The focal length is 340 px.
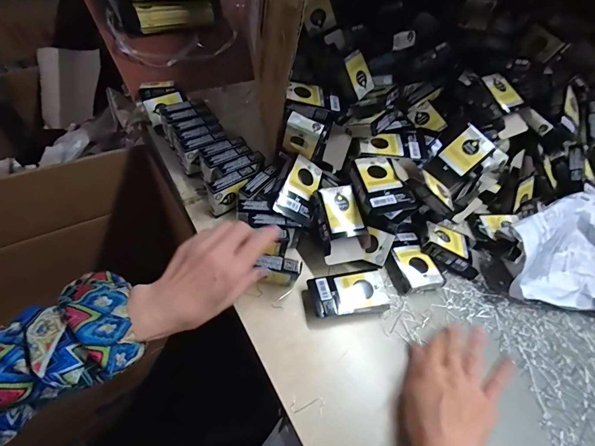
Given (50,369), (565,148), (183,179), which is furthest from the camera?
(565,148)

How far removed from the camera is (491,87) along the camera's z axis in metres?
0.52

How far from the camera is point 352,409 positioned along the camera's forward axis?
1.223 ft

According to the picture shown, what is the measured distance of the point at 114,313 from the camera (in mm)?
289

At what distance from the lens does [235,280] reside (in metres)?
0.34

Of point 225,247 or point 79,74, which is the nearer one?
point 225,247

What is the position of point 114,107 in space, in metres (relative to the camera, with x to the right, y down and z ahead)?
(-0.484, -0.305, 0.867)

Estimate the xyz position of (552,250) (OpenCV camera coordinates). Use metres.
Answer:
(0.352, 0.038, 0.483)

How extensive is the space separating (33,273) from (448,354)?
78.7 cm

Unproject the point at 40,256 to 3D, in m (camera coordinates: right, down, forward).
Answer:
(-0.533, 0.069, 0.676)

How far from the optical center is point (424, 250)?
48.1cm

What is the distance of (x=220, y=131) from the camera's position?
1.702 feet

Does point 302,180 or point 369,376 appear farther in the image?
point 302,180

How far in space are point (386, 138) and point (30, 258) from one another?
722 millimetres

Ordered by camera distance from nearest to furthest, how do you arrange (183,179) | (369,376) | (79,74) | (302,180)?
(369,376)
(302,180)
(183,179)
(79,74)

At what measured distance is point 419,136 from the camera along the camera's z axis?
0.51 m

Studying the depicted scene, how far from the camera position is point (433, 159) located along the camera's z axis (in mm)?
502

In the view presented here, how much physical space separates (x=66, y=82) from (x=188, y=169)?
829mm

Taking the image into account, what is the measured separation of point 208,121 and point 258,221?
0.20m

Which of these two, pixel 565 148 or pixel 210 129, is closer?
pixel 210 129

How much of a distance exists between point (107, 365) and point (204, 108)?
1.307ft

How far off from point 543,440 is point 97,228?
816 mm

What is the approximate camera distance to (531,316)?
474 millimetres
